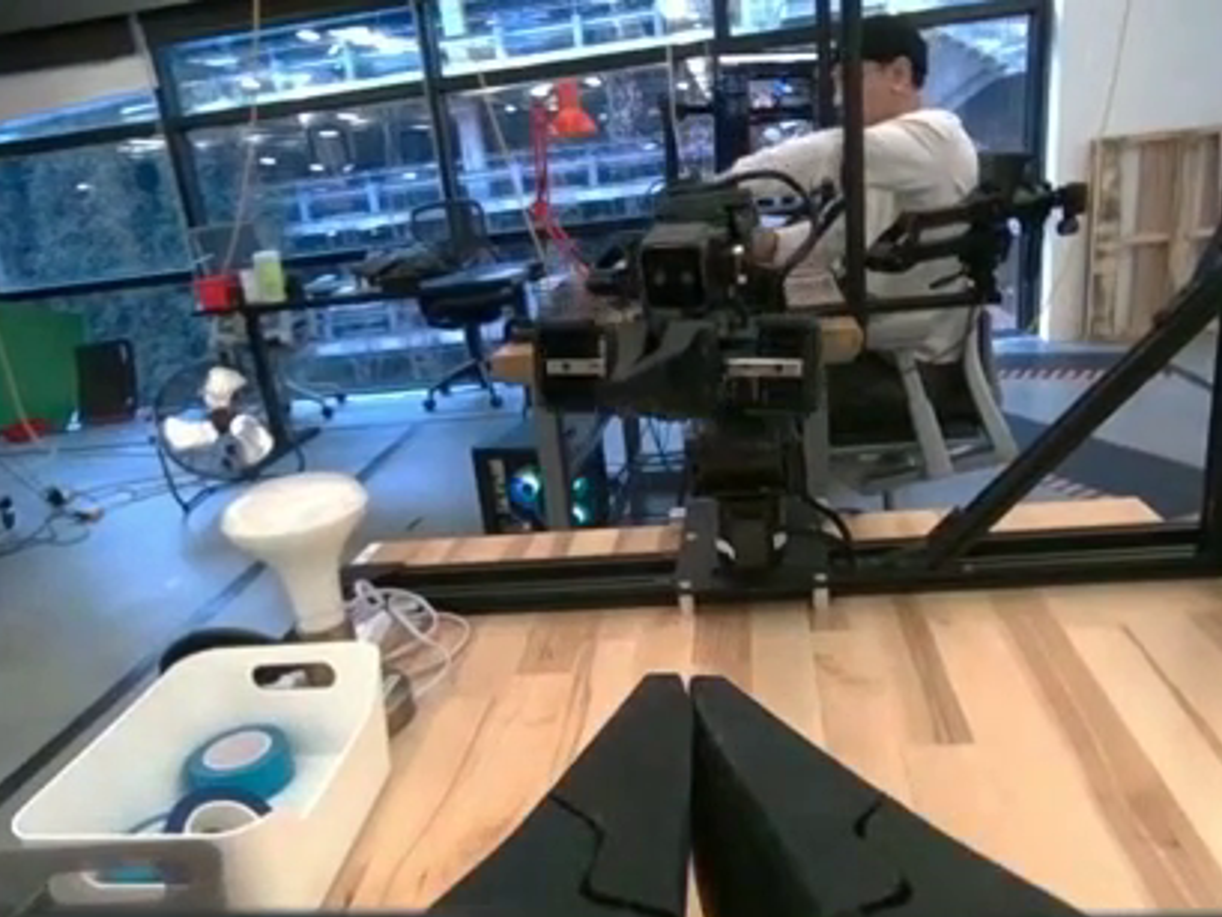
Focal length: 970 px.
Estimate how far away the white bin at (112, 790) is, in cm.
51.9
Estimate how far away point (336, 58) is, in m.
4.306
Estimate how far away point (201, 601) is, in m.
3.158
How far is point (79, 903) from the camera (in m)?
0.455
